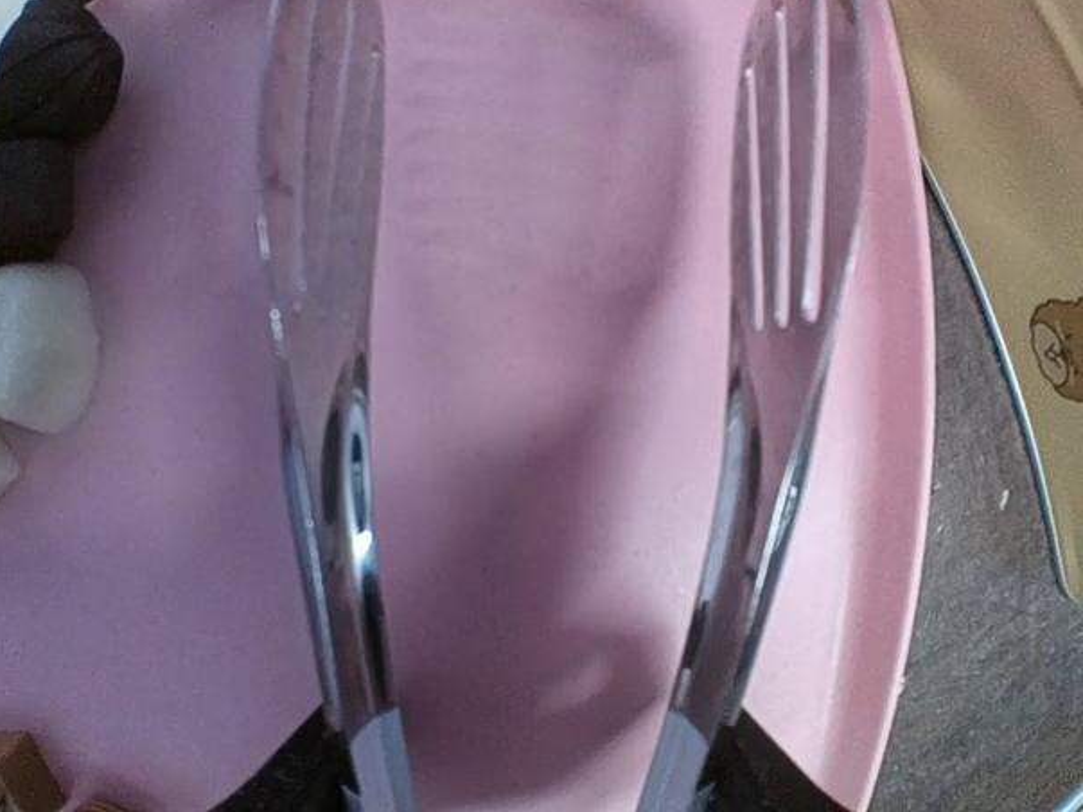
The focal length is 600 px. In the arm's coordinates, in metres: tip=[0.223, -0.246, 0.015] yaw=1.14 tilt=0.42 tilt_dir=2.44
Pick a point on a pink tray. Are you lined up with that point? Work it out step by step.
Pink tray: at (119, 615)
Spot straight below the gripper: (526, 696)
Gap right in the image ≈ -0.075 m
Gap up in the image ≈ 0.013 m
Image right, in the arm's axes = (cos(yaw), sin(yaw)) = (cos(1.14), sin(1.14)) = (0.418, 0.909)
Image up, in the arm's axes = (-sin(yaw), cos(yaw)) = (-0.909, 0.418)
Move = gap right × image right + gap up × image up = -0.075 × (0.418, 0.909) + 0.013 × (-0.909, 0.418) = (-0.043, -0.063) m
New position = tip + move = (0.223, -0.246) + (-0.043, -0.063) = (0.180, -0.309) m
Length of the move = √((-0.043)² + (-0.063)²) = 0.076 m
Lined up (within 0.02 m)? 0.076 ≥ 0.02, so no
